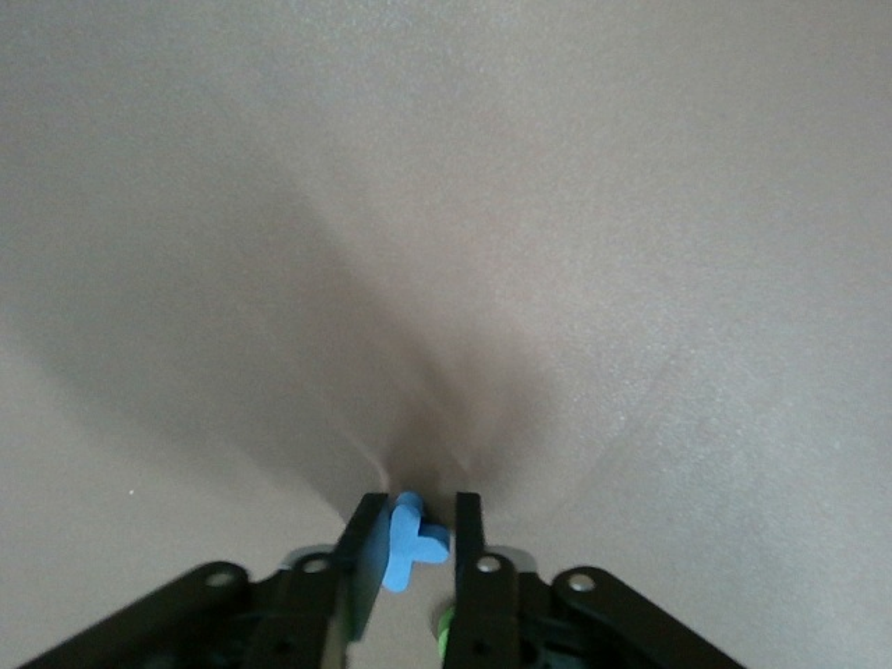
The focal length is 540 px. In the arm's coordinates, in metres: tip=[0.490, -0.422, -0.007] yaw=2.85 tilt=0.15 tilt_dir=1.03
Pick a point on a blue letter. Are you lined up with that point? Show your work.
Blue letter: at (414, 541)
Going straight down, the gripper lands at: (416, 544)
Gap right in the picture ≈ 0.001 m
Gap up in the picture ≈ 0.007 m
Picture right, in the arm's axes = (cos(yaw), sin(yaw)) = (cos(2.85), sin(2.85)) = (-0.958, 0.287)
Picture up, in the arm's axes = (-sin(yaw), cos(yaw)) = (-0.287, -0.958)
Move = gap right × picture right + gap up × picture up = 0.001 × (-0.958, 0.287) + 0.007 × (-0.287, -0.958) = (-0.003, -0.006) m
Goal = tip + move = (0.490, -0.422) + (-0.003, -0.006) = (0.487, -0.428) m
Length of the move = √((-0.003)² + (-0.006)²) = 0.007 m
Lined up (within 0.02 m)? 0.007 < 0.02, so yes
